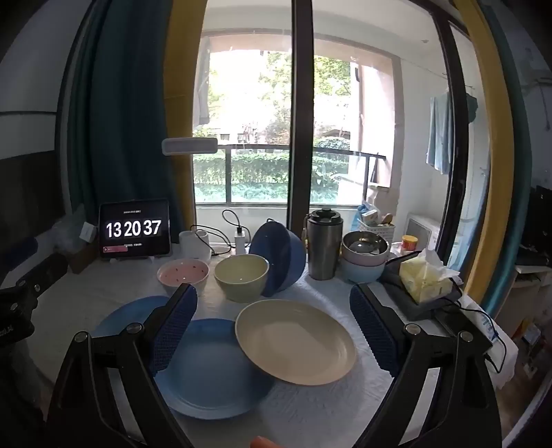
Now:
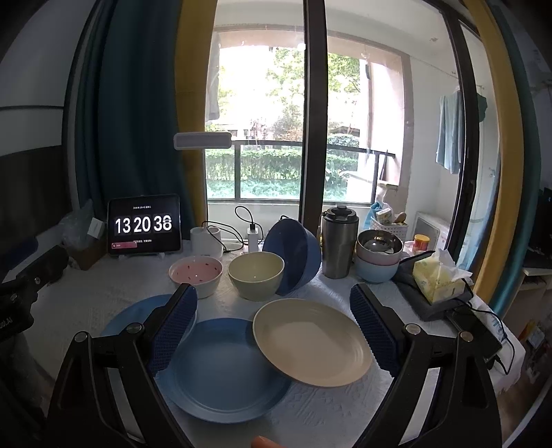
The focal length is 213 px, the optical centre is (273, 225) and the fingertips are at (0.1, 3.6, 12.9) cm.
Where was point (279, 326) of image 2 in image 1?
[263, 326]
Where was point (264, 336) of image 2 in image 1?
[247, 337]
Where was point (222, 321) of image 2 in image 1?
[208, 321]
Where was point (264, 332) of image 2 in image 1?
[248, 332]
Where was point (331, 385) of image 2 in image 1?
[314, 384]
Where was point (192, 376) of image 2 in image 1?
[179, 374]
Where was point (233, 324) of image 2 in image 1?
[219, 325]
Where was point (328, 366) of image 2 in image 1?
[312, 365]
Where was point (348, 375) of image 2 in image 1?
[332, 374]
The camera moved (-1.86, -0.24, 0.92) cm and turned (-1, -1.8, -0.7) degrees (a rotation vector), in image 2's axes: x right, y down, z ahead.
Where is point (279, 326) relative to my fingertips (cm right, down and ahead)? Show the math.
Match in image 1: (263, 326)
Lens distortion: too large to triangulate
Estimated depth ~ 33.5 cm
Right of the camera ~ 1.1 cm
Down from the camera ~ 17.4 cm
Offset = (right, down, depth) - fingertips = (1.1, 17.4, 33.5) - (0.1, 3.6, 12.9) = (1.0, 13.8, 20.6) cm
Is that point where the fingertips would close? no
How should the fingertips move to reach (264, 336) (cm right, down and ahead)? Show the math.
Match in image 1: (247, 337)
Lens distortion: too large to triangulate
Estimated depth ~ 29.3 cm
Right of the camera ~ -1.4 cm
Down from the camera ~ 17.1 cm
Offset = (right, down, depth) - fingertips = (-1.4, 17.1, 29.3) - (0.1, 3.6, 12.9) = (-1.5, 13.5, 16.4) cm
Is that point where the fingertips would close? no
